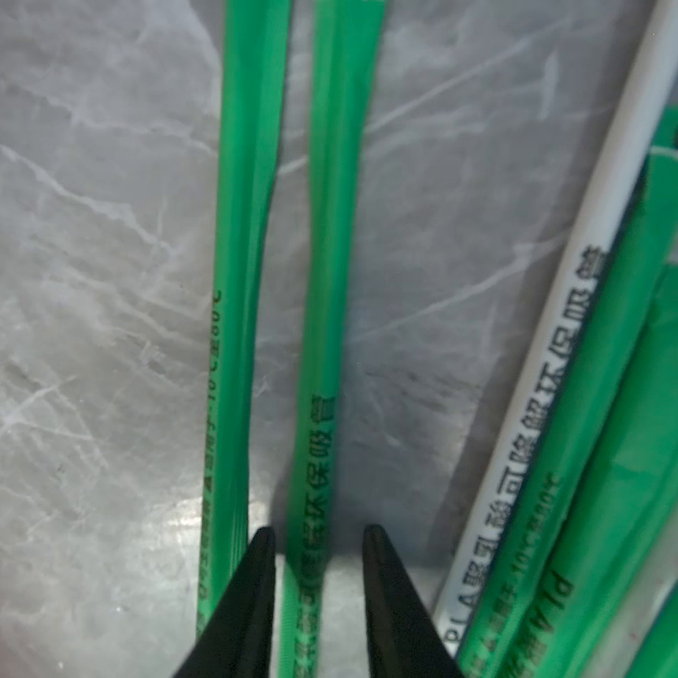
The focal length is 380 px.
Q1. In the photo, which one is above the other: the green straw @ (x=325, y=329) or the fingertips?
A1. the green straw @ (x=325, y=329)

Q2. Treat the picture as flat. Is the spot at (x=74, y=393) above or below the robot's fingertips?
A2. above

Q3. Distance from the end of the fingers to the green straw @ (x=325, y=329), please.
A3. 2.1 in

